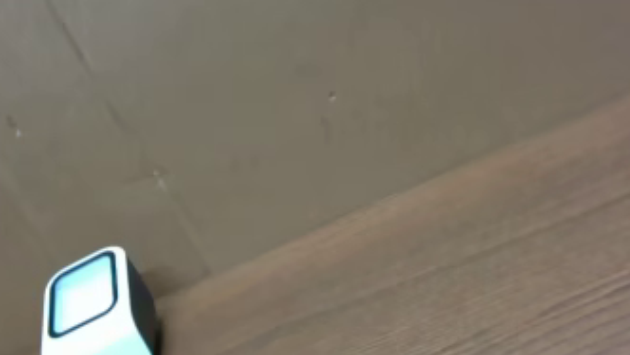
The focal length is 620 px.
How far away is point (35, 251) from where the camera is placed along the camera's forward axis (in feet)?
2.157

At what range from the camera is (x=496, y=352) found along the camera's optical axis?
376mm

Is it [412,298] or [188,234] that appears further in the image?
[188,234]

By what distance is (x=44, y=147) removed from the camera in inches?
24.36

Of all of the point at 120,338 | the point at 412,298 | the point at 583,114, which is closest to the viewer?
the point at 412,298

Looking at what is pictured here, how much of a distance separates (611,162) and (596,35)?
14.7 cm

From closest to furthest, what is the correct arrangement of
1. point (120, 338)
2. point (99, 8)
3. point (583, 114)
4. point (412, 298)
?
point (412, 298), point (120, 338), point (99, 8), point (583, 114)

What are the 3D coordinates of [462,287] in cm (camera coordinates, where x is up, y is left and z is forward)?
(-8.1, -10.6, 45.1)

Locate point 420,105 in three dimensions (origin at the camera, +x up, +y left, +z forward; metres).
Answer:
(0.069, -0.101, 0.620)

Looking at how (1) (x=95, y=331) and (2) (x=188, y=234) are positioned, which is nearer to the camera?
(1) (x=95, y=331)

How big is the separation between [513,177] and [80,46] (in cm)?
42.2

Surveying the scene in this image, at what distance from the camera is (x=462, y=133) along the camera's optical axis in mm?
631

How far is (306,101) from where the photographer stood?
615mm

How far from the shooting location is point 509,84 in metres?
0.617

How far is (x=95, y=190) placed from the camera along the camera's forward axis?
63.7 cm

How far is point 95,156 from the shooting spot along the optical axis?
2.047 feet

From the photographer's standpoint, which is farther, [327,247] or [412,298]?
[327,247]

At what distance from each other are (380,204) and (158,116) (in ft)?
0.791

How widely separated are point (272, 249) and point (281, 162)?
0.311 ft

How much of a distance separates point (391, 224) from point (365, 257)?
2.06 inches

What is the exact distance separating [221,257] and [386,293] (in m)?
0.239

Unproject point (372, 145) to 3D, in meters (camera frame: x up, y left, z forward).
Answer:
(0.031, -0.057, 0.632)

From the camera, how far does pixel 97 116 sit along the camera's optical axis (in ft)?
2.003
